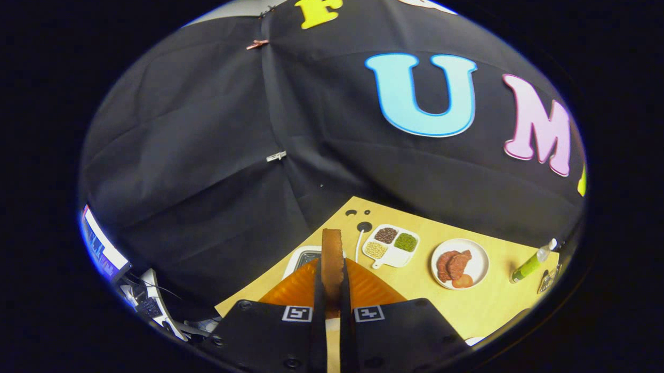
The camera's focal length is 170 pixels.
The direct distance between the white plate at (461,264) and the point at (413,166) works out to 401 mm.
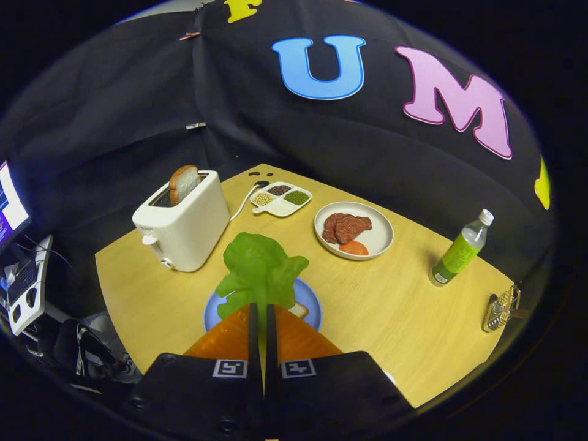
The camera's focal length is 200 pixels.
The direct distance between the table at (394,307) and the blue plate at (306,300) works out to 182 mm.
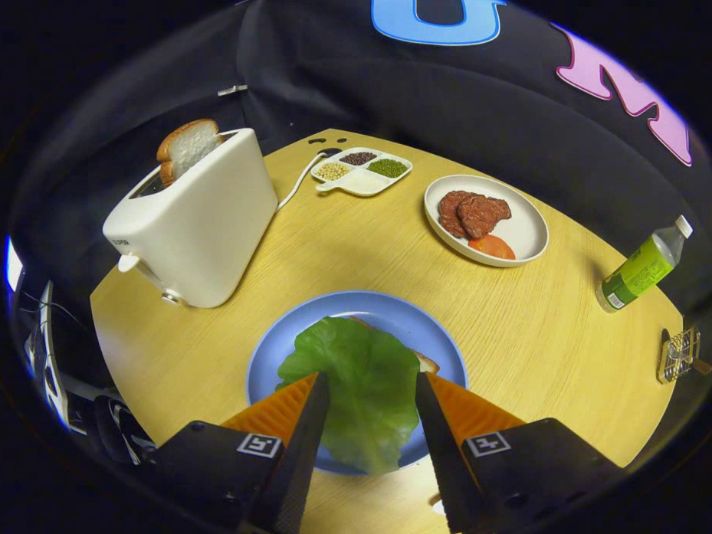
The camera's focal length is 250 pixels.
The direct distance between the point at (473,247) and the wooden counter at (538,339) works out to 160 mm.
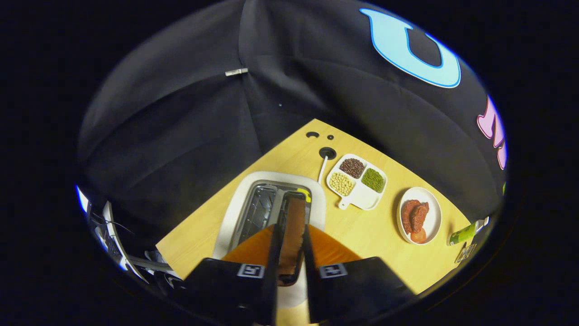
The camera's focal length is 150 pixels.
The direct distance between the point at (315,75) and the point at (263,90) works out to 303 mm.
